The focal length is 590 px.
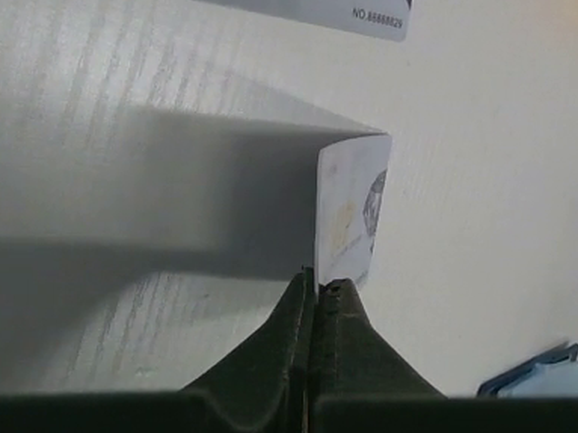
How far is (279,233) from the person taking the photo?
172 mm

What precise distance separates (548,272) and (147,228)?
0.947 feet

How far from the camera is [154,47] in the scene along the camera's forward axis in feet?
0.424

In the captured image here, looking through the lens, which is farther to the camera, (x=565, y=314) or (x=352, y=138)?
(x=565, y=314)

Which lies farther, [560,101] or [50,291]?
[560,101]

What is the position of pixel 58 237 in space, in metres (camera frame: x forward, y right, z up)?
(0.125, -0.046, -0.004)

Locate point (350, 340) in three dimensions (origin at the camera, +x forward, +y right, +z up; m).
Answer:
(0.098, 0.010, -0.021)

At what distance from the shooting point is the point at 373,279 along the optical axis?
0.213 metres

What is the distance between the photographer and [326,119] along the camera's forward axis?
0.567ft

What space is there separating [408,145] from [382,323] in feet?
0.227

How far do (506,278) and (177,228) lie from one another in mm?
214

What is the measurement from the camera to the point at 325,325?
0.107 meters

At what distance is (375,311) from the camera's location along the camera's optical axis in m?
0.219

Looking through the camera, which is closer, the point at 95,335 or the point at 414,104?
the point at 95,335

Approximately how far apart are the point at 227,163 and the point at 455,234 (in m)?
0.132

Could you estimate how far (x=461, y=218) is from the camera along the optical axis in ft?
0.815

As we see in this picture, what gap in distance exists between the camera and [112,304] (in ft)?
0.454

